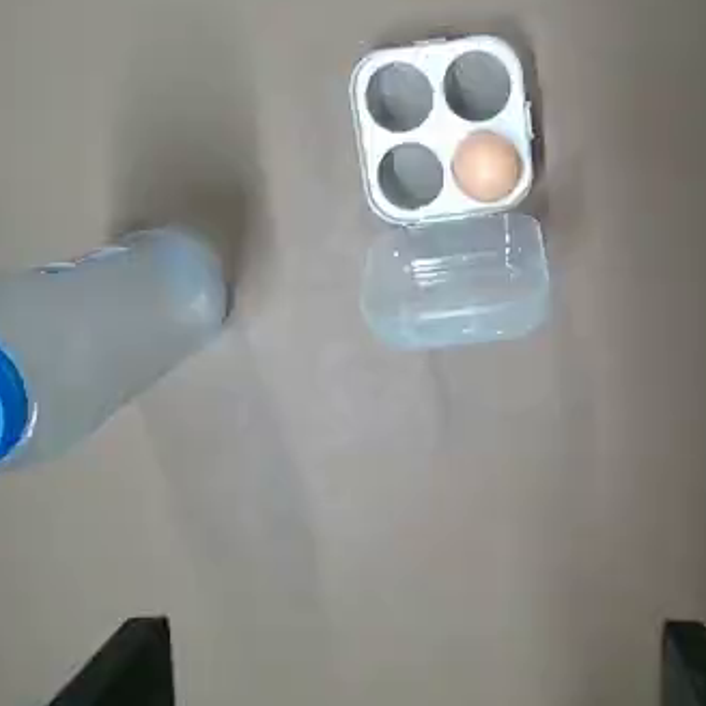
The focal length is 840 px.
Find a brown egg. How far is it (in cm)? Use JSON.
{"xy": [485, 158], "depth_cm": 47.9}
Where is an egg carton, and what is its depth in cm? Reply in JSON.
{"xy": [442, 91], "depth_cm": 49.3}
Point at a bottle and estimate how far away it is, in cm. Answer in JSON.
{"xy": [11, 366], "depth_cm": 33.1}
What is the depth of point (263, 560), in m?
0.609
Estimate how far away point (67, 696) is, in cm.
11.4
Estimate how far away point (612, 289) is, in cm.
55.0
